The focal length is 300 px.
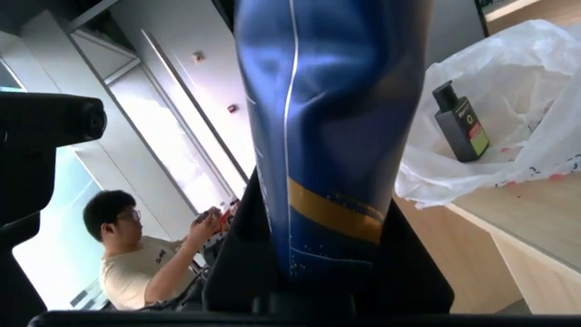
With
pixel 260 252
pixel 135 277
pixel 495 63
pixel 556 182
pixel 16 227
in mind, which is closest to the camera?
pixel 260 252

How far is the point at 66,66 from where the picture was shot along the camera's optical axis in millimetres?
2447

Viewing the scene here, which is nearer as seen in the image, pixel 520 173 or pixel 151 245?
pixel 520 173

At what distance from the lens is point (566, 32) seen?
1.350ft

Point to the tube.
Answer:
(331, 118)

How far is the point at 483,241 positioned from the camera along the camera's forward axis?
1.17 m

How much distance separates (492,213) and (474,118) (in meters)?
0.21

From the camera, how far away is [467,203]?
434 millimetres

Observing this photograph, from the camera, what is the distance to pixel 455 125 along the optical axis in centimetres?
50.1

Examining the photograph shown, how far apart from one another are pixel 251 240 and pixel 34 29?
10.876 feet

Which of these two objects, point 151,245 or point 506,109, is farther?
point 151,245

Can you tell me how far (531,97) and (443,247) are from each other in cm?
85.5

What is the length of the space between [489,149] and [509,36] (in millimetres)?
182

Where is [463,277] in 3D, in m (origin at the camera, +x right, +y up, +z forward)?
(0.714, -0.461, 1.223)

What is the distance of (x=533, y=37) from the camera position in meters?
0.45

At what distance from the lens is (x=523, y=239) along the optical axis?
320 millimetres

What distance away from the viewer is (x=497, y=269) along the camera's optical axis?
1200mm

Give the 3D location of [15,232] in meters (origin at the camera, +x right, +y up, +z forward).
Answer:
(-0.157, -0.038, 0.170)
